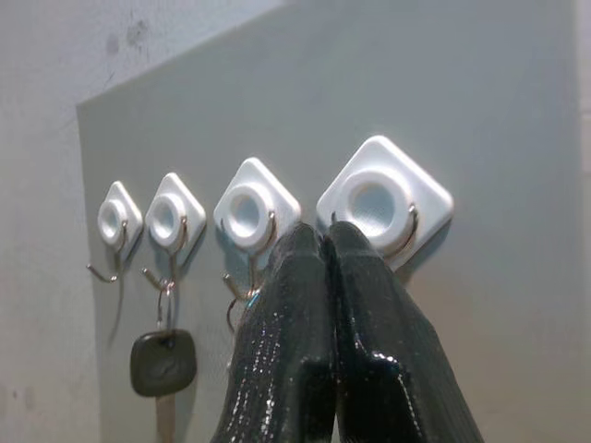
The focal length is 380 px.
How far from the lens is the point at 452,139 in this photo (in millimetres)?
115

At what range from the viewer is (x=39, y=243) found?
353mm

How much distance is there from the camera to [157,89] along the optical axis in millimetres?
217

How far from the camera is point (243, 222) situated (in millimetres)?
171

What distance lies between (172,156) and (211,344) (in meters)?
0.10

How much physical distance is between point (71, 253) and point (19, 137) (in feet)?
0.51

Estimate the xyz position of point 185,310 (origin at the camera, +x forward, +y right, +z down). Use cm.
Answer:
(20.4, -6.1, 5.1)

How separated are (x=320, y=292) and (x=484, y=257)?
6.8 centimetres

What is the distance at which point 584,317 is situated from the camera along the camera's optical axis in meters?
0.10

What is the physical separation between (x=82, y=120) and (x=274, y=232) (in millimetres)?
208

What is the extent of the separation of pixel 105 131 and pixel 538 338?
0.876 feet

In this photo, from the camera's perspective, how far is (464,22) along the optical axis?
11.3 centimetres

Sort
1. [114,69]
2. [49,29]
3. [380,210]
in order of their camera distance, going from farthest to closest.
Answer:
1. [49,29]
2. [114,69]
3. [380,210]

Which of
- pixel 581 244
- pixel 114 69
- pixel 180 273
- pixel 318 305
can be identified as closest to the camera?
pixel 318 305

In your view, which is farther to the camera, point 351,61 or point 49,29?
point 49,29

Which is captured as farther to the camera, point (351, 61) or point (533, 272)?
point (351, 61)

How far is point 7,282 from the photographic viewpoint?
0.42 metres

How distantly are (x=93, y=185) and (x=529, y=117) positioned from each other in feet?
0.88

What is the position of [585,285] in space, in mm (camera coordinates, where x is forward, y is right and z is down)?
(98, 76, 18)

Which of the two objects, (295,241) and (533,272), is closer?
(295,241)

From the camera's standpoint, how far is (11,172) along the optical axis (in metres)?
0.39

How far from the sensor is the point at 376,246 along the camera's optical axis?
12.8cm

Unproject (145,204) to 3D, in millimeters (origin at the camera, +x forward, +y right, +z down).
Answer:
(225, -91, -8)
